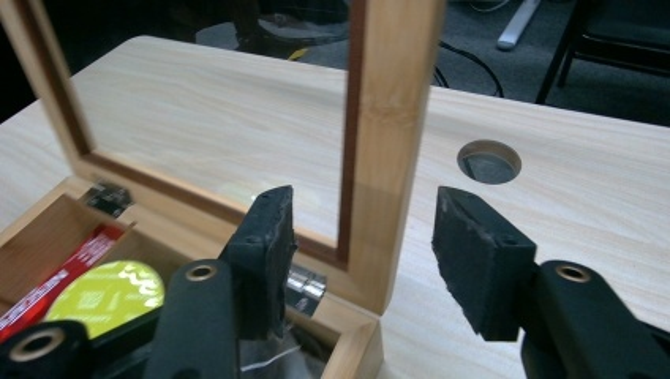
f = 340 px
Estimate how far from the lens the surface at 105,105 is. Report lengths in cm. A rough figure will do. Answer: ~42 centimetres.
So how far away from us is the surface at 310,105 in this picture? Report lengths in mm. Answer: ~364 millimetres.
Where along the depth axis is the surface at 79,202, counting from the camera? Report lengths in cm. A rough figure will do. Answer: ~22 centimetres.
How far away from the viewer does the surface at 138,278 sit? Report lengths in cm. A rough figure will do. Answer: ~18 centimetres.
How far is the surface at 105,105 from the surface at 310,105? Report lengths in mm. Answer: ~263 millimetres.
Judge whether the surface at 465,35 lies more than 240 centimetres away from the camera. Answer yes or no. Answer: No.
